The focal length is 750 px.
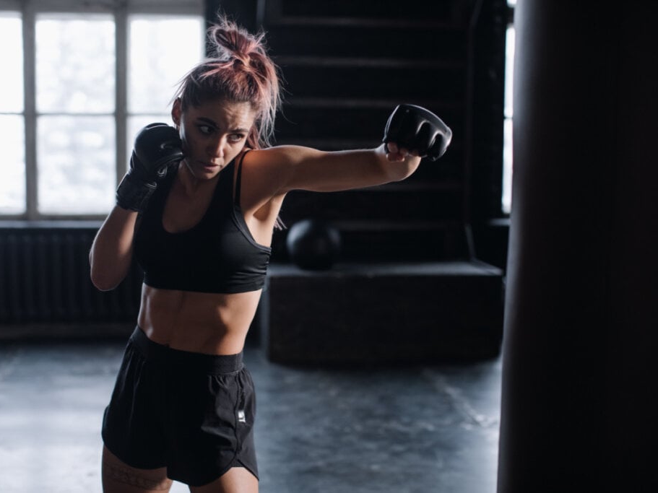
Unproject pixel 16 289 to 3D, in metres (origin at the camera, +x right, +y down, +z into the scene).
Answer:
(-2.28, 0.31, 5.44)

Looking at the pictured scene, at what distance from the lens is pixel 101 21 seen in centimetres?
555

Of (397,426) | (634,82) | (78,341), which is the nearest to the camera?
(634,82)

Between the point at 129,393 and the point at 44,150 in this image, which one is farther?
the point at 44,150

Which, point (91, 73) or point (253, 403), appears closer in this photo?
point (253, 403)

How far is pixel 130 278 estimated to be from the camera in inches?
218

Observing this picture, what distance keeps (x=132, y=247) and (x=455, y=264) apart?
12.6 ft

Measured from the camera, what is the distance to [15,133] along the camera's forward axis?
555 cm

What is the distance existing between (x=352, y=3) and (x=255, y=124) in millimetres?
4119

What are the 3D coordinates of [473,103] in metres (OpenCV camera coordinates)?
(1.08, -1.07, 5.64)

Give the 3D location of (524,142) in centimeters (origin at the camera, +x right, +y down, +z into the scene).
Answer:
(45, -24, 173)

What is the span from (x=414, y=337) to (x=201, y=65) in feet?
11.4

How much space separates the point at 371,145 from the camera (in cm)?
557

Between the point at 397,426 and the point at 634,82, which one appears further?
the point at 397,426

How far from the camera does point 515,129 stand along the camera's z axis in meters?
1.79

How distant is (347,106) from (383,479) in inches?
124

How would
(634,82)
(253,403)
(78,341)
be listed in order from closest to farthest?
1. (634,82)
2. (253,403)
3. (78,341)

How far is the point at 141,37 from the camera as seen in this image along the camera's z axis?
560 cm

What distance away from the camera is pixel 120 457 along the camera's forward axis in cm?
170

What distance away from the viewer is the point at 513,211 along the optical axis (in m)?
1.82

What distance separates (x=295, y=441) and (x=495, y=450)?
2.98 ft

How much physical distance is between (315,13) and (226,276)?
436 cm

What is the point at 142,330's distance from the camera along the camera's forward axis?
176 centimetres
